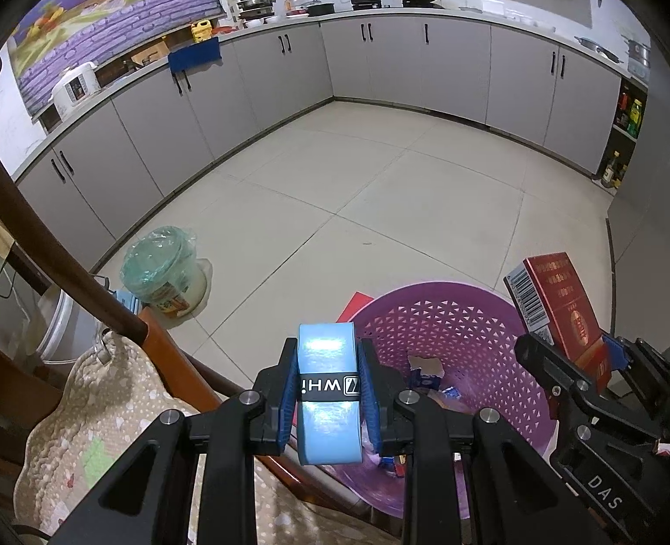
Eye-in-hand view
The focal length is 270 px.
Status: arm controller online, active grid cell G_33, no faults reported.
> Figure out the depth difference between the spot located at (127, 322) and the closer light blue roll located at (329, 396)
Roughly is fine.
0.12 meters
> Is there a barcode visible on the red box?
Yes, a barcode is visible on the red box.
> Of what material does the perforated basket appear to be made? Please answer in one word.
Plastic
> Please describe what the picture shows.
A black gripper holds a light blue object above a purple perforated basket, with a tiled floor and a curved row of grey cabinets beyond.
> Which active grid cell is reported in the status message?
Grid cell G_33
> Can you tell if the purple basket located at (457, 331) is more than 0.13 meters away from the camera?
yes
